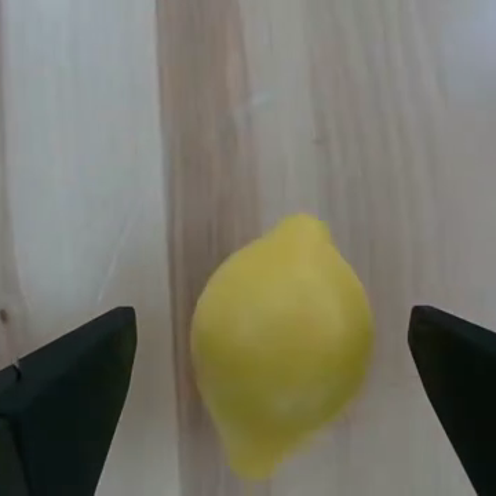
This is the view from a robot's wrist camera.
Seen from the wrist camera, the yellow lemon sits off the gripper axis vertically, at 0.3 inches up.
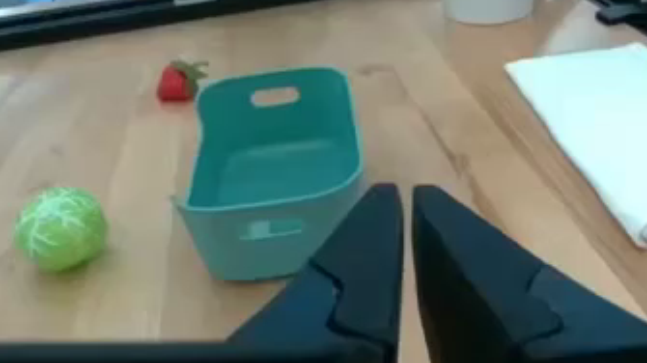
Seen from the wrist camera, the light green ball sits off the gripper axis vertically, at 5.1 inches down.
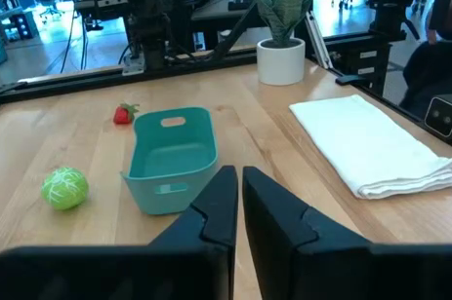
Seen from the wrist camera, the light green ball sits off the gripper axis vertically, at 5.0 inches down.
